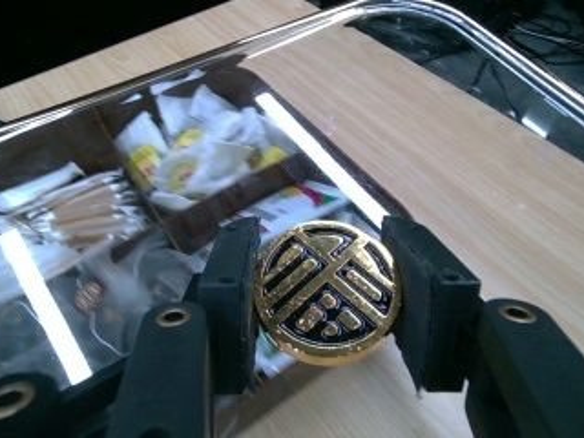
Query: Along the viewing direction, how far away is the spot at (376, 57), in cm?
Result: Approximately 45.1 centimeters.
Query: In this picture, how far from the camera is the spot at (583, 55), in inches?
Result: Approximately 61.2 inches.
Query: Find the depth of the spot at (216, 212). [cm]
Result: Approximately 27.7 centimeters.
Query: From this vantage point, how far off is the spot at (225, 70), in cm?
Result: Approximately 34.4 centimeters.
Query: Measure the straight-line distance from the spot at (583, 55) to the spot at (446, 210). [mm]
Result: Approximately 1717 millimeters.
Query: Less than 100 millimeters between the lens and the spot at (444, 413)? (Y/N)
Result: N.
